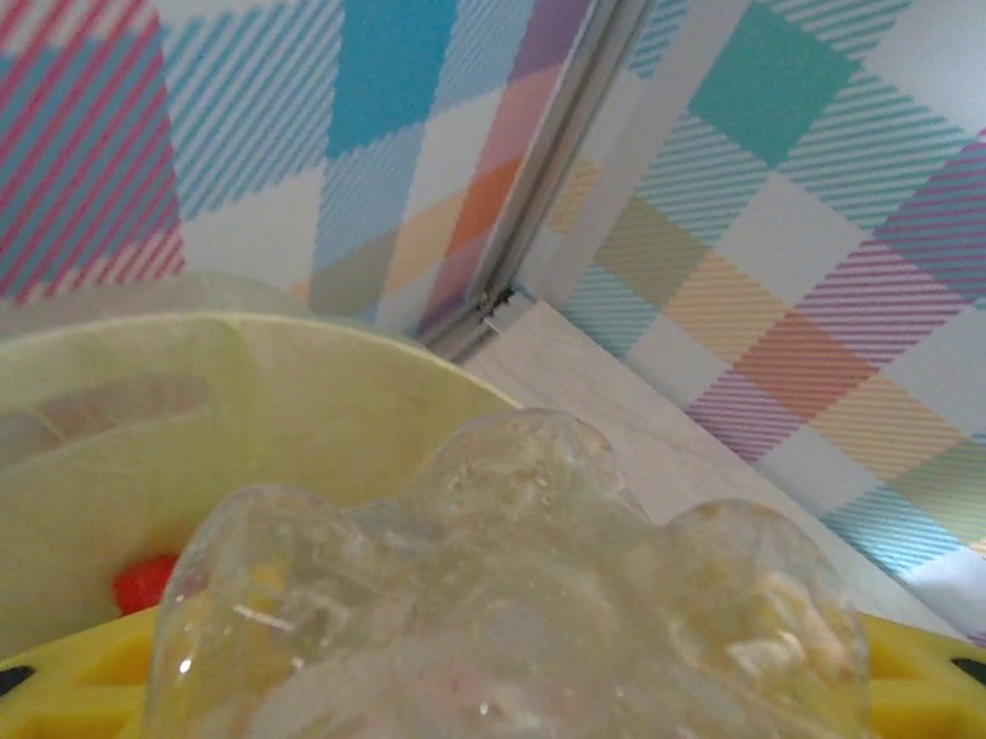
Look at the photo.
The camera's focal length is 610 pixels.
(1) What's the camera depth reading for the large round pale-yellow bin near [310, 416], in mm? Leave out the unit.
Solution: 224
(2) Is the large round pale-yellow bin near [310, 416] located on the left relative to the gripper in this image?
Solution: Yes.
